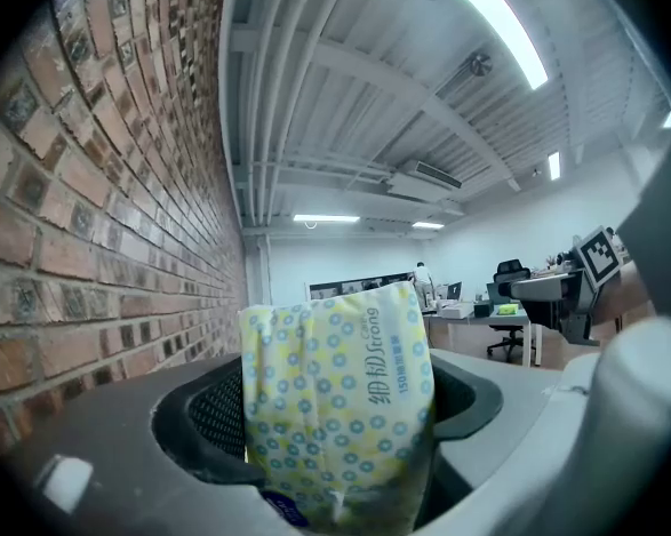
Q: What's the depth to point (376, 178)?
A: 2.33 metres
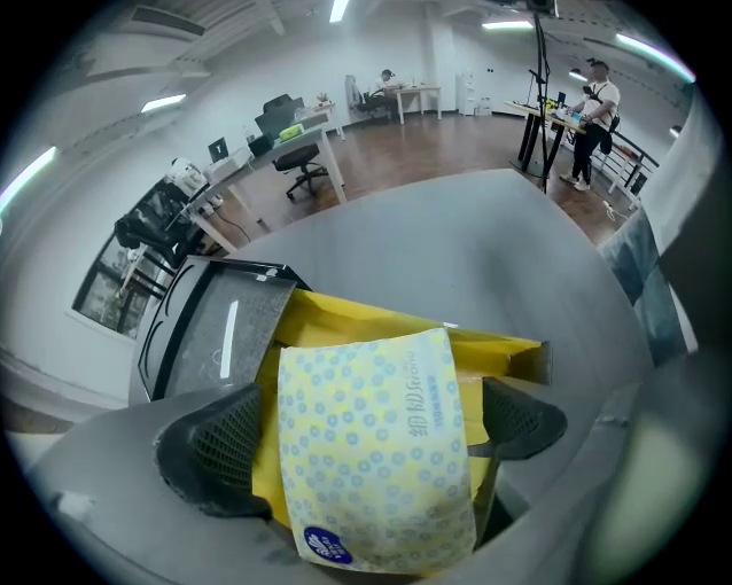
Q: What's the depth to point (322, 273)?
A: 0.22 metres
